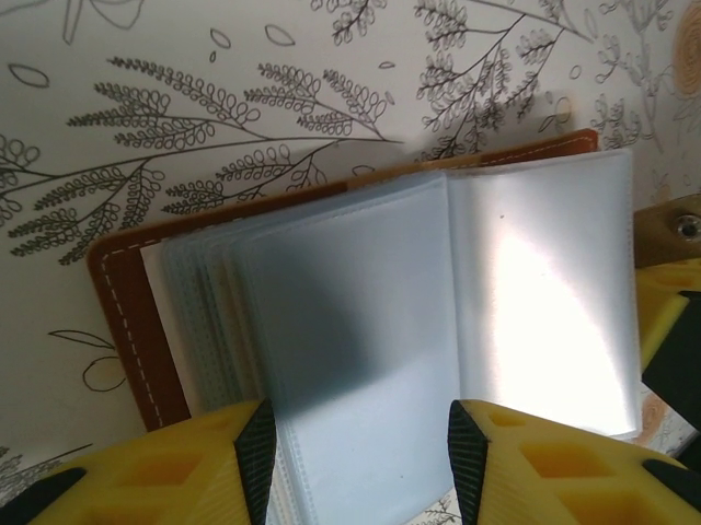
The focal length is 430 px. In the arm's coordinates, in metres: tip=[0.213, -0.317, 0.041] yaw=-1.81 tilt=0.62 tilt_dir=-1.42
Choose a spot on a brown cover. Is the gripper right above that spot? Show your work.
Brown cover: pixel (115, 261)
Going straight down, the gripper lands at: (333, 394)
Gap right in the picture ≈ -0.042 m
Gap up in the picture ≈ 0.036 m
Picture right, in the arm's axes = (cos(yaw), sin(yaw)) = (cos(-1.81), sin(-1.81)) = (-0.237, -0.972)
Picture up, in the arm's axes = (-sin(yaw), cos(yaw)) = (0.972, -0.237)
Move = gap right · picture right + gap up · picture up = -0.042 · (-0.237, -0.972) + 0.036 · (0.972, -0.237) = (0.045, 0.032) m
Target = tip + move = (0.213, -0.317) + (0.045, 0.032) = (0.258, -0.285) m
Length of the move = √(0.045² + 0.032²) = 0.055 m
Lined up (within 0.02 m)? 0.055 ≥ 0.02, so no
